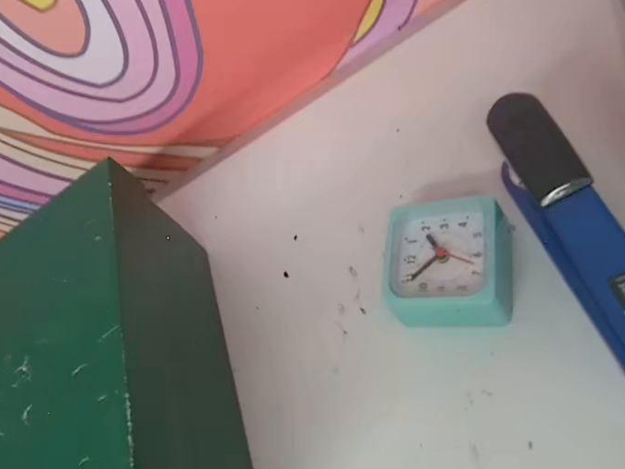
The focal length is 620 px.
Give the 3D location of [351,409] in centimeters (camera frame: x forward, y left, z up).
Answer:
(36.9, -1.9, -9.2)

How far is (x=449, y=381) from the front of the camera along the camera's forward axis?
0.35m

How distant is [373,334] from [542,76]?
192mm

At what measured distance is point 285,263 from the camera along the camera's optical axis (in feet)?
1.46

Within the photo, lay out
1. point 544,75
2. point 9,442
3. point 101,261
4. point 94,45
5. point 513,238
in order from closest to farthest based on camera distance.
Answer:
point 9,442, point 101,261, point 513,238, point 544,75, point 94,45

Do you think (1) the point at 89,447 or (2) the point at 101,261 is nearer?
(1) the point at 89,447

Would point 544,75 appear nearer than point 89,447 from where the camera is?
No

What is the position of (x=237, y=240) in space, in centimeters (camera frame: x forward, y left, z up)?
(47.7, 6.1, -0.3)

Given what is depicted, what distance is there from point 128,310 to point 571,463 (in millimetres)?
225

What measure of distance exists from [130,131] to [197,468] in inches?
11.94

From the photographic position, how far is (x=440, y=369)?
1.175 ft

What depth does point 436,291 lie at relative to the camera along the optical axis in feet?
1.15

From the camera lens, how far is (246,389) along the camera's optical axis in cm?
40.7

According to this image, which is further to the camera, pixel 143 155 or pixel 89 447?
pixel 143 155

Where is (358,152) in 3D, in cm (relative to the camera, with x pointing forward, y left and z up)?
(46.4, -3.0, 5.7)

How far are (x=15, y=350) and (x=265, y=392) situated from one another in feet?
0.51

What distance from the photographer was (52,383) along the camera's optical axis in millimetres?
320

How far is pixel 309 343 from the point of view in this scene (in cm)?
40.3

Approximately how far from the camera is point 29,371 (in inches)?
13.08

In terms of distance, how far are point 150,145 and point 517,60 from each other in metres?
0.30

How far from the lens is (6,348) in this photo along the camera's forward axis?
0.35 m

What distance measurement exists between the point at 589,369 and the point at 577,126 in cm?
14.0

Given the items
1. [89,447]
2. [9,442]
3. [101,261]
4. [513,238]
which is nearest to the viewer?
[89,447]
